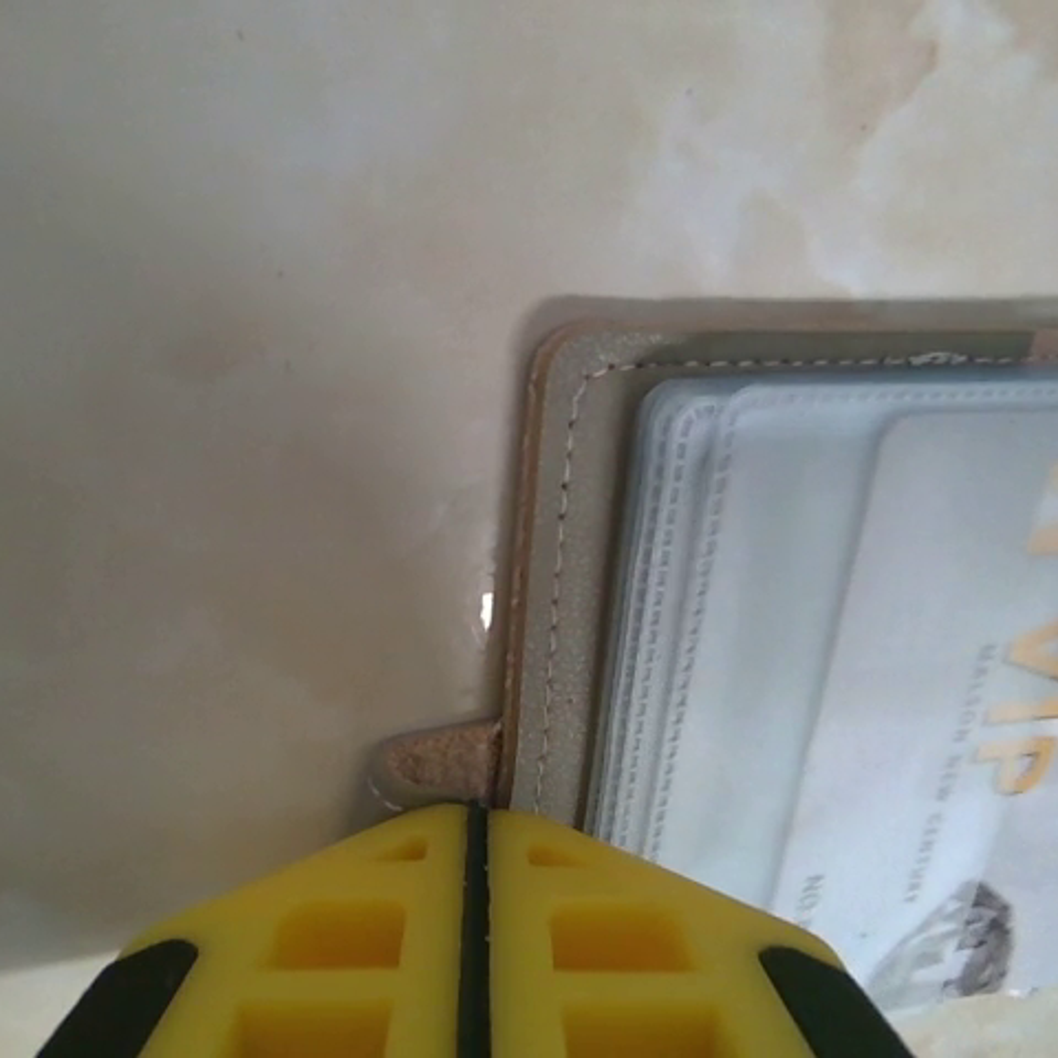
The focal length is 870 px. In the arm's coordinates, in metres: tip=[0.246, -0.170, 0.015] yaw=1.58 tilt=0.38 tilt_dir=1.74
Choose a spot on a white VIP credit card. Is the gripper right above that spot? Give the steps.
White VIP credit card: pixel (1021, 567)
Going straight down, the gripper lands at: (464, 829)
Error right in the picture: about 0.061 m
Error up in the picture: about 0.028 m
Picture right, in the arm's axes = (cos(yaw), sin(yaw)) = (cos(1.58), sin(1.58)) = (-0.009, 1.000)
Picture up, in the arm's axes = (-sin(yaw), cos(yaw)) = (-1.000, -0.009)
Move = error right * picture right + error up * picture up = 0.061 * (-0.009, 1.000) + 0.028 * (-1.000, -0.009) = (-0.029, 0.061) m
Goal = tip + move = (0.246, -0.170) + (-0.029, 0.061) = (0.217, -0.109) m
Length of the move = sqrt((-0.029)^2 + 0.061^2) = 0.068 m
Lined up (within 0.02 m)? 0.068 >= 0.02, so no
